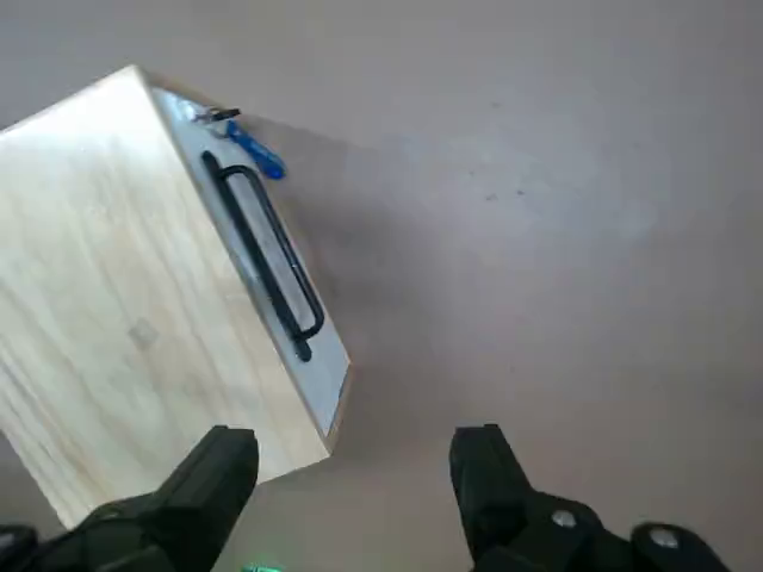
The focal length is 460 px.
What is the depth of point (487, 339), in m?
0.582
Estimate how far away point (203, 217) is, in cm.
35.6
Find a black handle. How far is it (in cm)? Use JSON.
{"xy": [221, 173], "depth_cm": 39.3}
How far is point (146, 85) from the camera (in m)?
0.343
